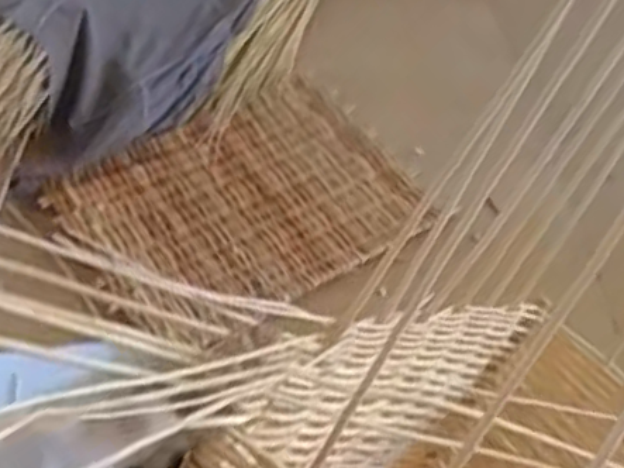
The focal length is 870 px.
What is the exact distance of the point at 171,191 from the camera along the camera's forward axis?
1.261 metres

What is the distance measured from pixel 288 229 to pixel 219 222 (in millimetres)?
99

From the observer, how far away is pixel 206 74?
137.3cm

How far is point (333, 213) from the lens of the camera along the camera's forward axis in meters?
1.265

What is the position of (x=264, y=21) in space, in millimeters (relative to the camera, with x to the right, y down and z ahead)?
(-82, -364, 1494)

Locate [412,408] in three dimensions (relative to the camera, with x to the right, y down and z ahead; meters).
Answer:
(0.085, 0.147, 0.738)

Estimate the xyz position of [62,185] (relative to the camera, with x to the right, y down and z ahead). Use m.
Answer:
(-0.356, -0.069, 1.237)

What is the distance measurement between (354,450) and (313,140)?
2.317 feet

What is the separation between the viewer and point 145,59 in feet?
4.330

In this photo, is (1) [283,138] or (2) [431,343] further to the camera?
(1) [283,138]

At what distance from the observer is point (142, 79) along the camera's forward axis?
4.240ft

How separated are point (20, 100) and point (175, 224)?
26.5 cm

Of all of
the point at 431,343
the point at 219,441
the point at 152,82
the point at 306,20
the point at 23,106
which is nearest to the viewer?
the point at 219,441

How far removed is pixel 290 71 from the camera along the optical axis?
1.455 meters

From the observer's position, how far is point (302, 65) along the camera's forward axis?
1.478 meters

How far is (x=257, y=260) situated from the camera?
3.905ft

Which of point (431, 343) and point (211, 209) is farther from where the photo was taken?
point (211, 209)

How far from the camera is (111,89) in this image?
50.87 inches

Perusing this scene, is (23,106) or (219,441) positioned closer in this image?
(219,441)

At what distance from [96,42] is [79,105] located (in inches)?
3.76

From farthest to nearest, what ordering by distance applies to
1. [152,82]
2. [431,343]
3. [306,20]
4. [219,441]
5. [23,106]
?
[306,20] → [152,82] → [23,106] → [431,343] → [219,441]

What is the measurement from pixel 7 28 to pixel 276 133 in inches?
16.58

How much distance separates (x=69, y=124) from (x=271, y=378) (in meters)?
0.847
